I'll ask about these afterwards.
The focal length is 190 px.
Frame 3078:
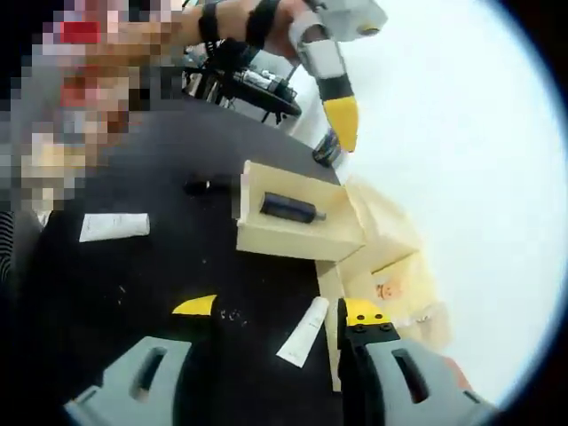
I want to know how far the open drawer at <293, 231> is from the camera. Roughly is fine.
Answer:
9 in
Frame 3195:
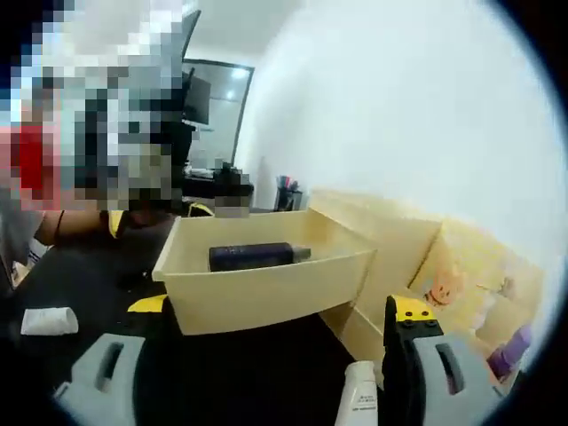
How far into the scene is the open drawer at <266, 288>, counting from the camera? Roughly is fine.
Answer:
4 in
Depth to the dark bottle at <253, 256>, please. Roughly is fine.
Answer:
7 in
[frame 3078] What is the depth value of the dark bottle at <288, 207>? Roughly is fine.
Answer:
12 in
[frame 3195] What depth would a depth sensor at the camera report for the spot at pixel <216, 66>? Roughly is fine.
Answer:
75 in
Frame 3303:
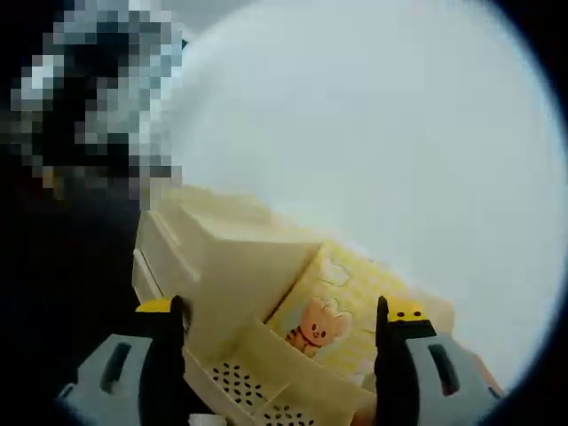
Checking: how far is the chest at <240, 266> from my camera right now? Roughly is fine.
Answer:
5 in
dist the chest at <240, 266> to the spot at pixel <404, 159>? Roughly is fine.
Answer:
10 in
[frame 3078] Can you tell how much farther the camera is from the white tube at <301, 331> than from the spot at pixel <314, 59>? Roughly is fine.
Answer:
5 in
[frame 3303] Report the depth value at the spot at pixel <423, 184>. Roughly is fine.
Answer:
8 in
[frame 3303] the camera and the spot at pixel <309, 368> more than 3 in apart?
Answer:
Yes
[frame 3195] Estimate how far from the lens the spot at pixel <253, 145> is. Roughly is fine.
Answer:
60 in
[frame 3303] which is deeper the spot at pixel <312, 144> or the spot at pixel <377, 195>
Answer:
The spot at pixel <312, 144>
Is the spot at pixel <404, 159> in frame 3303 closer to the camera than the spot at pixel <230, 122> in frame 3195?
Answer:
Yes
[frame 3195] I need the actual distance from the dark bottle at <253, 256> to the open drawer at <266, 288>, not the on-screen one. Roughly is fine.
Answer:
3 in
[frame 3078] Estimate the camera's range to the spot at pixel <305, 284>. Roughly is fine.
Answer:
12 in
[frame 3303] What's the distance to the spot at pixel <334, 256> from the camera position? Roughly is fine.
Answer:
8 in
